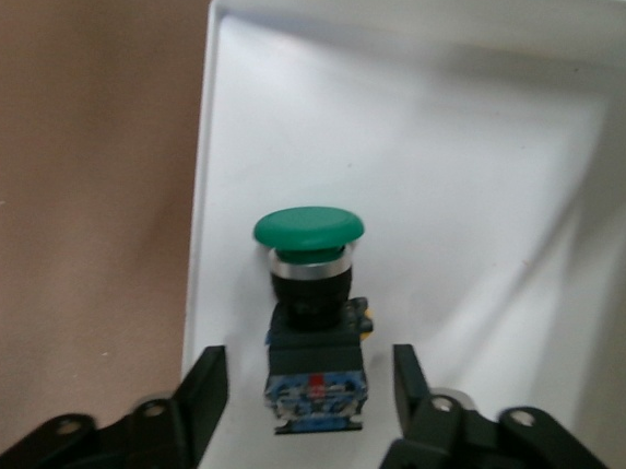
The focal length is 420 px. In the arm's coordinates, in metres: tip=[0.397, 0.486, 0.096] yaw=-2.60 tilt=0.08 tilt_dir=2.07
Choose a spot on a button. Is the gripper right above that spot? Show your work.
Button: pixel (308, 320)
Going straight down, the gripper lands at: (308, 362)
Gap right in the picture ≈ 0.000 m
Gap up in the picture ≈ 0.022 m
Picture right, in the arm's axes = (cos(yaw), sin(yaw)) = (cos(-2.60), sin(-2.60)) = (-0.857, -0.516)
Picture up, in the arm's axes = (-sin(yaw), cos(yaw)) = (0.516, -0.857)
Move = gap right × picture right + gap up × picture up = 0.000 × (-0.857, -0.516) + 0.022 × (0.516, -0.857) = (0.011, -0.019) m
New position = tip + move = (0.397, 0.486) + (0.011, -0.019) = (0.408, 0.467) m
Distance to move = √(0.011² + (-0.019)²) = 0.022 m
Lined up (within 0.02 m)? 0.022 ≥ 0.02, so no
